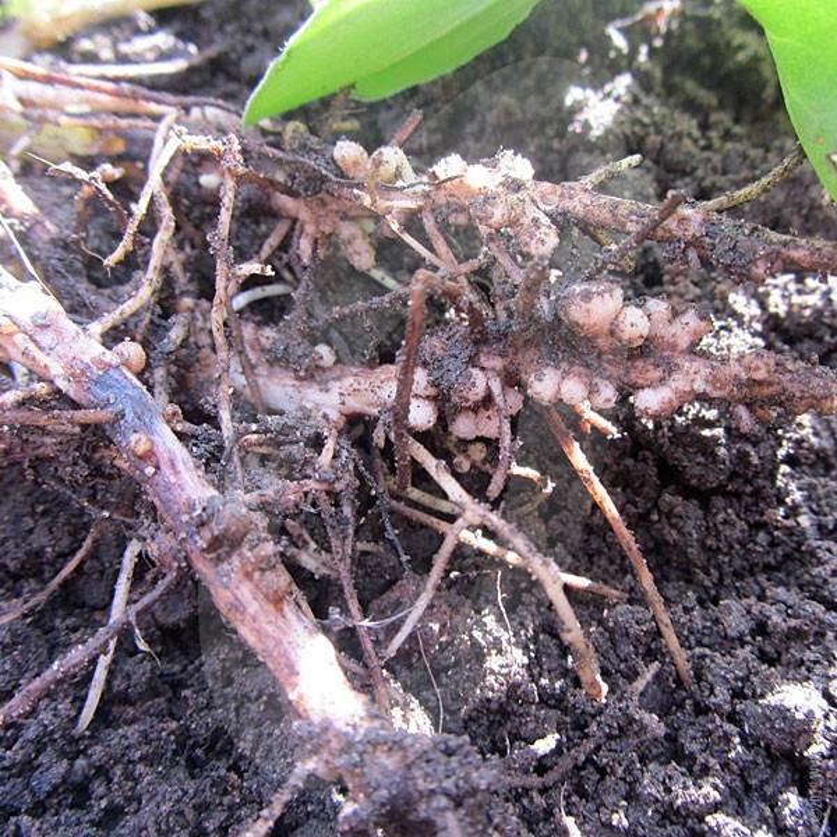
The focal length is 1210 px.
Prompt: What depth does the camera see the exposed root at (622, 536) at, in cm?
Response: about 15.7 centimeters

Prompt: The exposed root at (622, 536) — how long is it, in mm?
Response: about 40 millimeters

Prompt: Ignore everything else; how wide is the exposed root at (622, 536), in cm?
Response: about 0.2 centimeters

